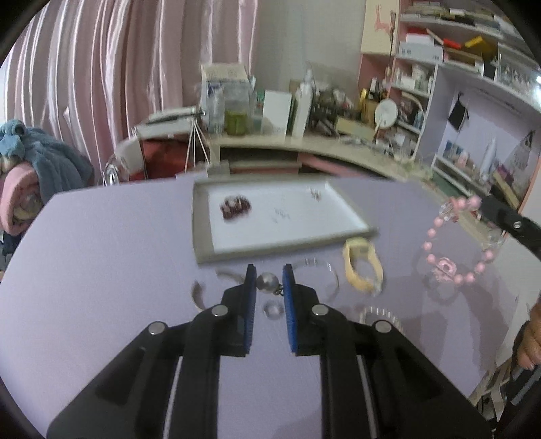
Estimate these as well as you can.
Query: Give me the range from the camera to the yellow watch @ (362, 267).
Result: I'd say 294 mm.
Query: Quick one: depth of the grey tray @ (203, 236)?
Result: I'd say 301 mm.
Query: Am I right that the pearl earring @ (267, 282) is closer to the camera than the silver cuff @ (200, 290), or not?
Result: Yes.
